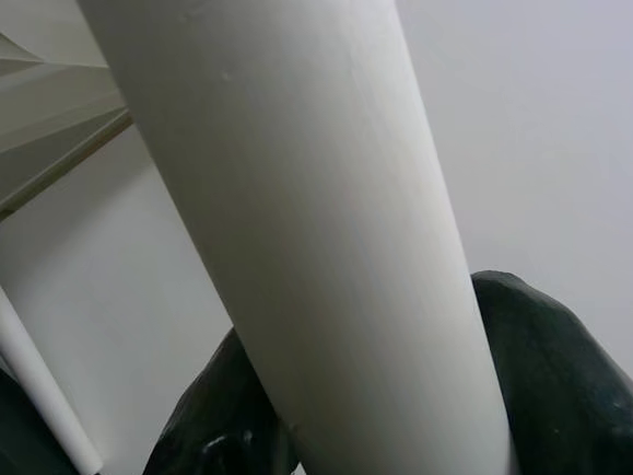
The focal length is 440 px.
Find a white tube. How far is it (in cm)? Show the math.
Position in the image: (391, 345)
Endpoints: (222, 298), (445, 191)
Apparent size = √((445 − 222)² + (298 − 191)²) = 247 px
Real size ≈ 3.4 cm
Distance = focal length × real size ÷ apparent size = 440 × 3.4 ÷ 247 = 6.1 cm
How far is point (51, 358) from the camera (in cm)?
56.6
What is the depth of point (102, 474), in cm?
56.0
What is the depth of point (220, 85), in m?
0.055
